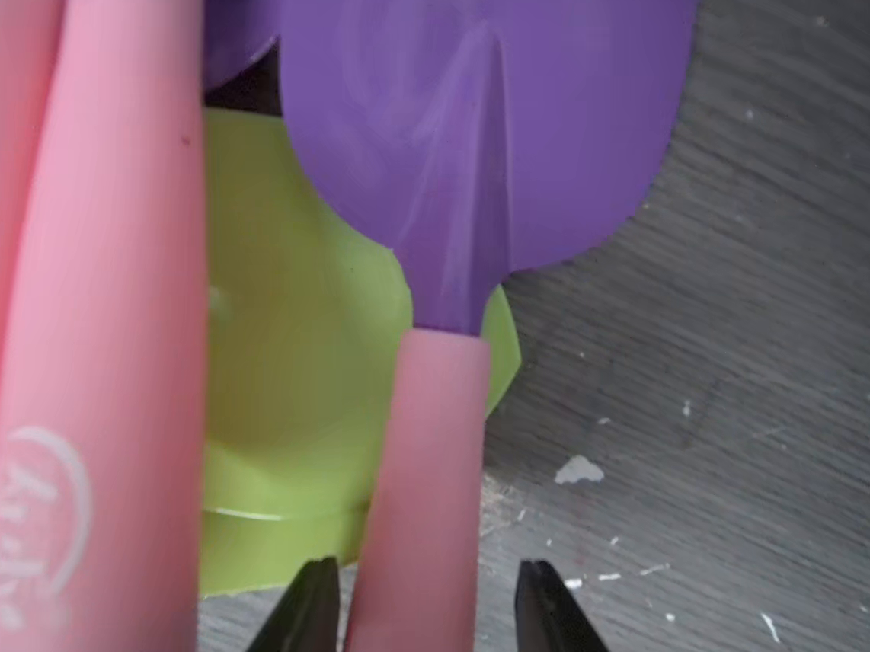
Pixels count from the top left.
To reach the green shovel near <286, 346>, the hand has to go left.
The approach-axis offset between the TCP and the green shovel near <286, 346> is 2.0 centimeters.
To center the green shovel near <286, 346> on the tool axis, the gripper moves 3.0 centimeters left and 3.6 centimeters up.
